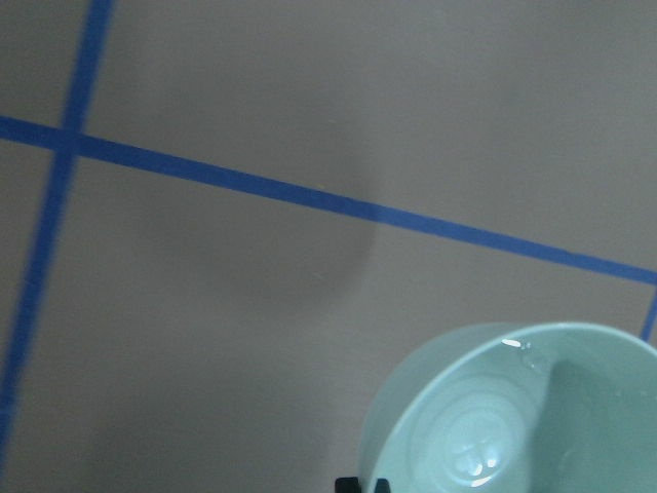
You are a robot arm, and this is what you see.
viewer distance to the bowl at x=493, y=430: 7.3in
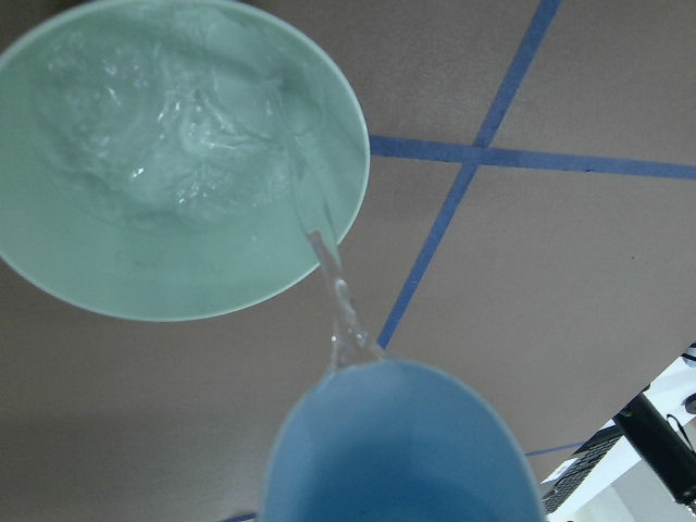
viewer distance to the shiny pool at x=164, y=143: 7.4in
